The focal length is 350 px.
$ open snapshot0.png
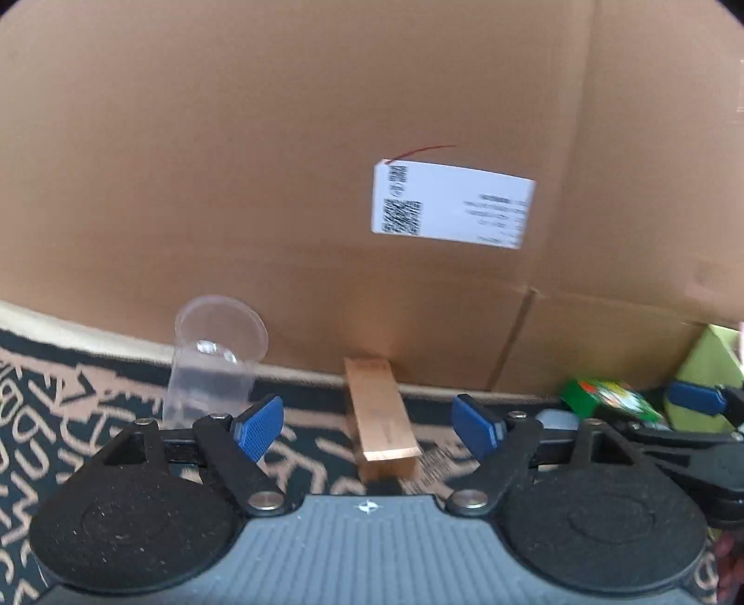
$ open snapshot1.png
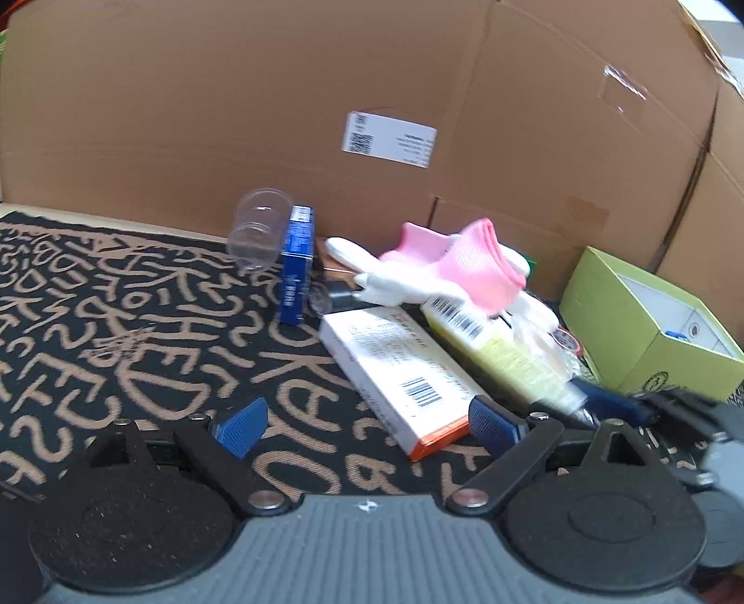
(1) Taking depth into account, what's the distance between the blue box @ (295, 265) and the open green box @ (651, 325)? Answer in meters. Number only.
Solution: 0.296
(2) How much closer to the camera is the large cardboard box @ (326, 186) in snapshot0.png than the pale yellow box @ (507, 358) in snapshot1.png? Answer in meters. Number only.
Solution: 0.034
